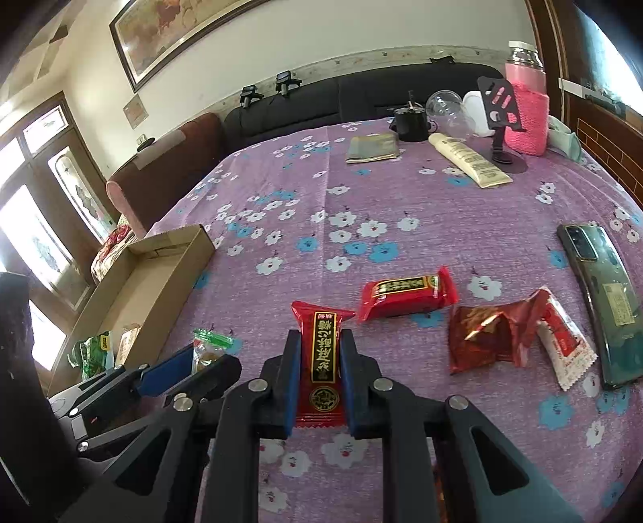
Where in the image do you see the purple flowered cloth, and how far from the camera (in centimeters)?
[402,193], 25.6 centimeters

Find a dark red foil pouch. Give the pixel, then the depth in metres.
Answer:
[486, 338], 0.111 metres

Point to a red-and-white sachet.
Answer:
(563, 346)

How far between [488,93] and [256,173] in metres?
0.43

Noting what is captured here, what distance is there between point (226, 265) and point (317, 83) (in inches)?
55.80

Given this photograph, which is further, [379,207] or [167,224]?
[167,224]

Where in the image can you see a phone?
(603, 298)

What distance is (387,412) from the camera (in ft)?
0.22

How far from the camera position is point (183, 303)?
0.24 m

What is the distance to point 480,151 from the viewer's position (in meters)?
0.29

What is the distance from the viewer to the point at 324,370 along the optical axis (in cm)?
10.9

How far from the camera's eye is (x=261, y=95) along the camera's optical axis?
133.0 cm

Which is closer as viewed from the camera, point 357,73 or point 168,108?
point 357,73

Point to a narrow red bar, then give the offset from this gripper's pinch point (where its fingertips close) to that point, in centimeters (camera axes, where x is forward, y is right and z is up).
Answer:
[324,354], offset (-1.7, 0.1, -0.2)

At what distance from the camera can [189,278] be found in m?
0.25

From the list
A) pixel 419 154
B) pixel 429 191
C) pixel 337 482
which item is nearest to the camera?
pixel 337 482

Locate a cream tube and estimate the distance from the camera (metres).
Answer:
[468,159], 0.246 metres

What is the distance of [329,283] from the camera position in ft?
0.66

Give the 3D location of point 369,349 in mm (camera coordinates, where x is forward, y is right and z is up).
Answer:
(155, 32, -51)

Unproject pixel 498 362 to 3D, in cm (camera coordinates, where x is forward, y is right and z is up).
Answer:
(11.6, 11.1, -5.6)

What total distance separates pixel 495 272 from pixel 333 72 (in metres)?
1.62

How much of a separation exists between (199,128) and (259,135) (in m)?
0.48

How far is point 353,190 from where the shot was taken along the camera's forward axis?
0.946ft
